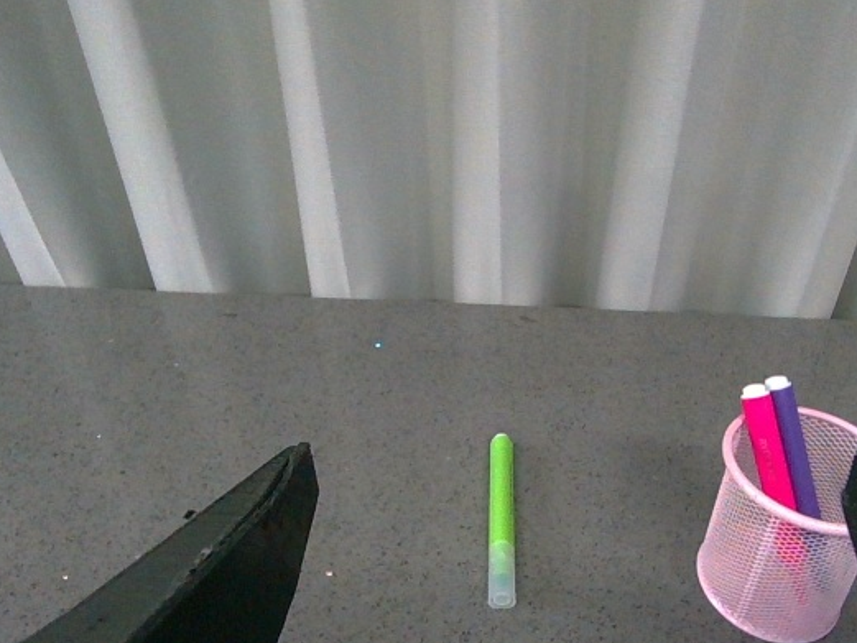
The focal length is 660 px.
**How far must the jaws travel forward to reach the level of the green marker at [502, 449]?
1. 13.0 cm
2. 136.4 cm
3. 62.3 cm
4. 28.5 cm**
4

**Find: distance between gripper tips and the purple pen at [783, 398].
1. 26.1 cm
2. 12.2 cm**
1

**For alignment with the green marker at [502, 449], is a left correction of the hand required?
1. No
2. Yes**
2

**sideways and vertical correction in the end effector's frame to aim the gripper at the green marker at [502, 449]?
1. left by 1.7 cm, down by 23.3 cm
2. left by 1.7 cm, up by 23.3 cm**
1

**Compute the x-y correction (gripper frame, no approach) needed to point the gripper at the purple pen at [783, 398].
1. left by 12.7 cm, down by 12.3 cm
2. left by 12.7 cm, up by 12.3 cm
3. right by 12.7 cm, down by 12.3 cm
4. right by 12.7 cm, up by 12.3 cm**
3

